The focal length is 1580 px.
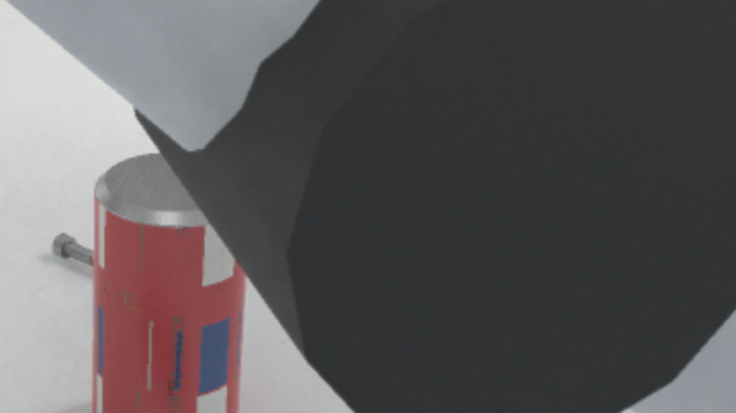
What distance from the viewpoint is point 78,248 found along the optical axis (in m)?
0.836

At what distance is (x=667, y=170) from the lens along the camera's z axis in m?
0.258

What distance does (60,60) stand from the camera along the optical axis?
3.618 feet

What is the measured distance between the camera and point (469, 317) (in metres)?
0.255

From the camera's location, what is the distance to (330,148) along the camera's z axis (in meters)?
0.231

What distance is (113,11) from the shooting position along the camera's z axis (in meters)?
0.248

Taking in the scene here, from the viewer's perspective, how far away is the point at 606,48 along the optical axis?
0.243 m

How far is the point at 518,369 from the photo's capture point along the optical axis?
0.868 ft

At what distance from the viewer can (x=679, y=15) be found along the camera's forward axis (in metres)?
0.245
